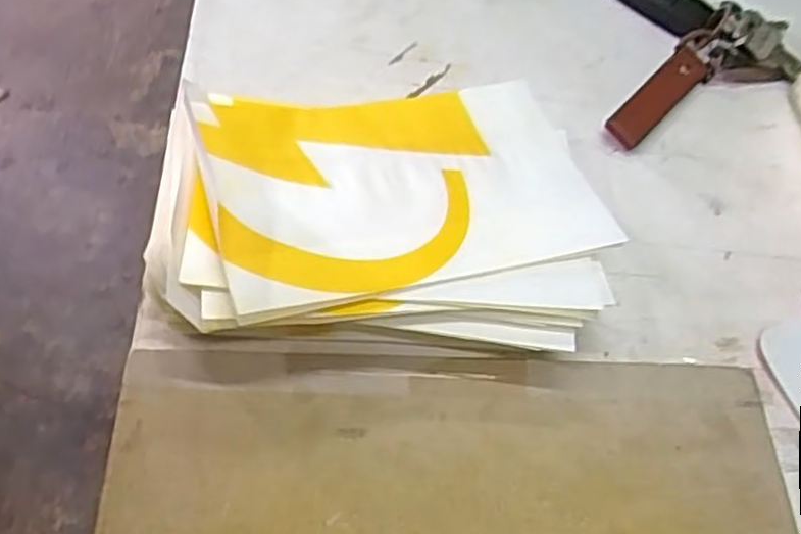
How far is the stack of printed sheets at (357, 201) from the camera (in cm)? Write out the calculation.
Edge pixels: (148, 244), (624, 241)
Physical size ≈ 22.0 cm
Apparent size = √((624 - 148)² + (244 - 241)²) = 476 px
Focal length ≈ 770 px
Distance from the camera = focal length · physical size / apparent size = 770 · 22.0 / 476 = 35.6 cm
